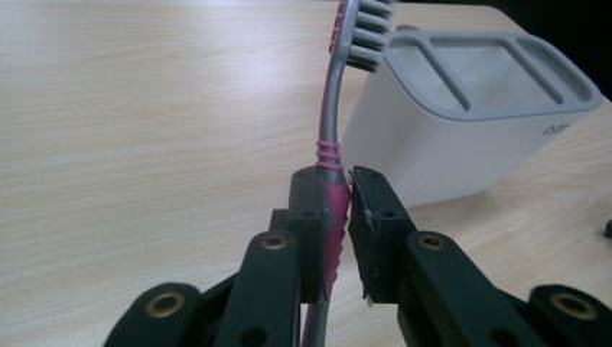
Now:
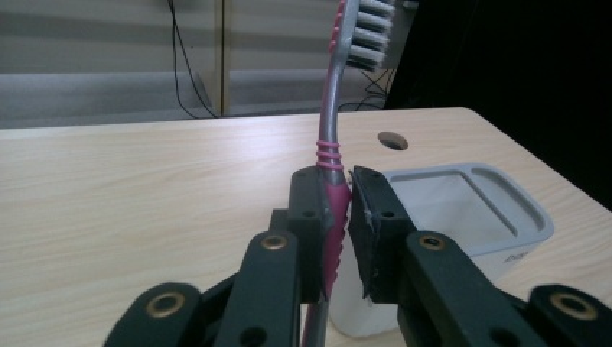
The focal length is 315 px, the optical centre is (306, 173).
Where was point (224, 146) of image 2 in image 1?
[228, 27]
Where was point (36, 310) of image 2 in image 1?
[42, 174]
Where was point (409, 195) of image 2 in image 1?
[442, 68]
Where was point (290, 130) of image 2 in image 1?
[301, 15]
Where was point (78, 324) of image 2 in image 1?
[88, 189]
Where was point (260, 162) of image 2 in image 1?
[269, 46]
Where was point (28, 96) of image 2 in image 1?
out of view
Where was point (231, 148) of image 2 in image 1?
[236, 29]
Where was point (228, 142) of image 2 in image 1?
[233, 23]
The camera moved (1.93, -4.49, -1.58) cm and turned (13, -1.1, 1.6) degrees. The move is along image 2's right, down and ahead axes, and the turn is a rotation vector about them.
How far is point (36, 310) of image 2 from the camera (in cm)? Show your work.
Same point in image 1: (42, 174)
Lens distortion: small
With the camera's turn undone = (42, 174) rotated by (-13, 1.1, -1.6) degrees = (46, 254)
Parallax in y = 254 − 310 = -56 px
Pixels from centre = 254 − 173 = 81 px
Depth = (focal length × move down − pixels from centre × move ahead) ÷ parallax = (315 × (-4.49) − 81 × (-1.58)) ÷ (-56) = (-1414.35 − (-127.98)) ÷ (-56) = -1286.37 ÷ (-56) = 23.0 cm
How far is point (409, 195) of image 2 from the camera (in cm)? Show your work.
Same point in image 1: (442, 68)
Lens distortion: small
With the camera's turn undone = (442, 68) rotated by (-13, 1.1, -1.6) degrees = (441, 139)
Parallax in y = 139 − 195 = -56 px
Pixels from centre = 139 − 173 = -34 px
Depth = (focal length × move down − pixels from centre × move ahead) ÷ parallax = (315 × (-4.49) − (-34) × (-1.58)) ÷ (-56) = (-1414.35 − 53.72) ÷ (-56) = -1468.07 ÷ (-56) = 26.2 cm
